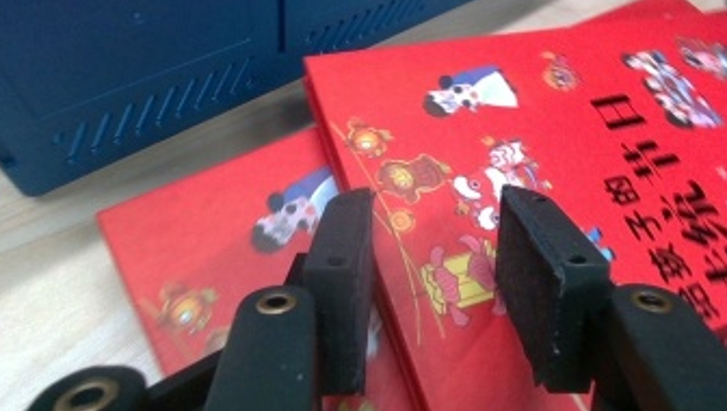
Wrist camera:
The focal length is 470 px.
**Question:** In this picture, how far from the camera is pixel (102,176)? Give it in cm.
**Answer:** 14.5 centimeters

**Question:** Which one is closer up, pixel (351,230) or pixel (29,323)?
**Answer:** pixel (351,230)

**Question:** How far does pixel (639,223) lie from the point of view of this shot? Give it in cm.
**Answer:** 10.9 centimeters

**Question:** I need to know which of pixel (349,150) and pixel (470,52) is farther from the camera.
**Answer:** pixel (470,52)

